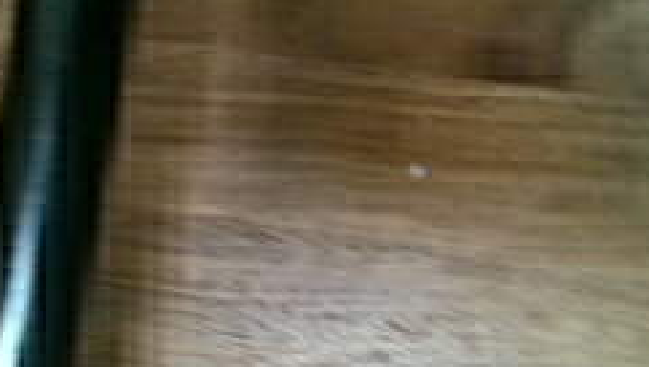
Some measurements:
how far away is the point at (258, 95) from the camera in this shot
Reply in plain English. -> Along the camera's viewing axis, the point at (258, 95) is 8.5 in out.
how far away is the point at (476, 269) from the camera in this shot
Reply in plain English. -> Along the camera's viewing axis, the point at (476, 269) is 8.1 in out.
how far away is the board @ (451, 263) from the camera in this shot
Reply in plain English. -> Along the camera's viewing axis, the board @ (451, 263) is 8.1 in out.
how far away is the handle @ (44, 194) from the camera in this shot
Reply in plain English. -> Along the camera's viewing axis, the handle @ (44, 194) is 5.6 in out.
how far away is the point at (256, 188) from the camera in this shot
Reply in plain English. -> Along the camera's viewing axis, the point at (256, 188) is 8.4 in out.
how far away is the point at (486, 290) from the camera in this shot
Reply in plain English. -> Along the camera's viewing axis, the point at (486, 290) is 8.1 in out.
